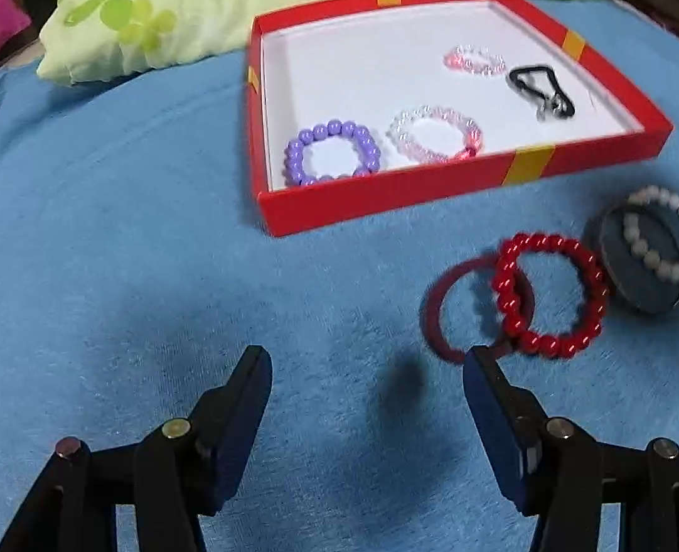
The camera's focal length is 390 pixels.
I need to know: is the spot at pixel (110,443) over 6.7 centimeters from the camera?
yes

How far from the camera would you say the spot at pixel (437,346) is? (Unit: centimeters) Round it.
15 centimeters

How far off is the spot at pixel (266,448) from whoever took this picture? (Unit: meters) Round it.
0.14 meters

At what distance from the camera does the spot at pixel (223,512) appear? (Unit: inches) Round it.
5 inches

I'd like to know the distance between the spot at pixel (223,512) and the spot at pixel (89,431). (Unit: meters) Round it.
0.08 meters

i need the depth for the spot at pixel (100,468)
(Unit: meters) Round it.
0.07 meters

